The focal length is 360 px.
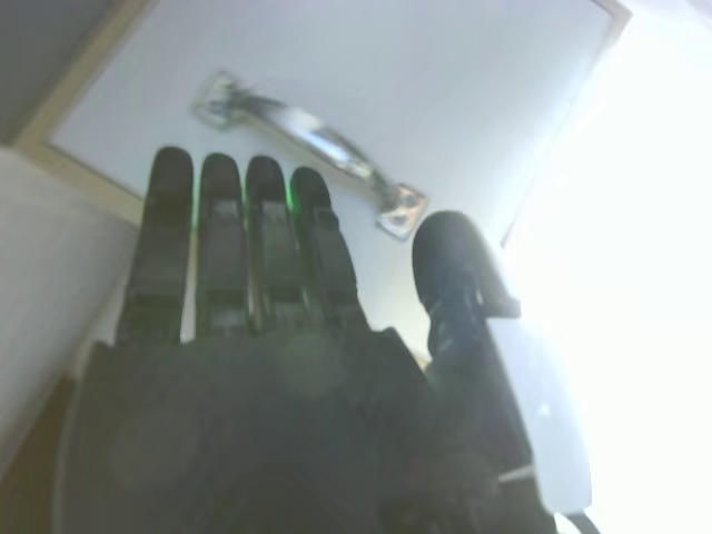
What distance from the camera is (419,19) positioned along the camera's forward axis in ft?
0.736

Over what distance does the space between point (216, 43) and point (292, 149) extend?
7.7 centimetres

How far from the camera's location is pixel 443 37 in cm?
22.6

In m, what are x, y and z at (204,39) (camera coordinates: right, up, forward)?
(-0.089, 0.142, 0.196)

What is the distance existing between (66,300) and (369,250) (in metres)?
0.279

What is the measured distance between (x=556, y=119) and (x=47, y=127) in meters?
0.310

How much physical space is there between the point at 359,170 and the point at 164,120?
0.111 m

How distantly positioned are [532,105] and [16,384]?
46.2 cm

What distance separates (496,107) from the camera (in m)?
0.230

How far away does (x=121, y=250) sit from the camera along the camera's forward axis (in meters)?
0.342

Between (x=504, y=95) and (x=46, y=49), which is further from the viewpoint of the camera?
(x=504, y=95)

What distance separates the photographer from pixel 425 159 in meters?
0.216

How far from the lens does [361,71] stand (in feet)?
0.698

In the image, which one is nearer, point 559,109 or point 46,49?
point 46,49

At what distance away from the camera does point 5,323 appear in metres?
0.239

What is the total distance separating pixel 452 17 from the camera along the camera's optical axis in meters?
0.229

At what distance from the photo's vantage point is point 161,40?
19.2 cm

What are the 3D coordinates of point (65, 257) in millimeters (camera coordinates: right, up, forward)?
(-230, 23, 267)

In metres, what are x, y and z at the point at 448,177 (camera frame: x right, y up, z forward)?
(0.056, 0.068, 0.218)

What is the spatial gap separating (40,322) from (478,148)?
0.360 metres
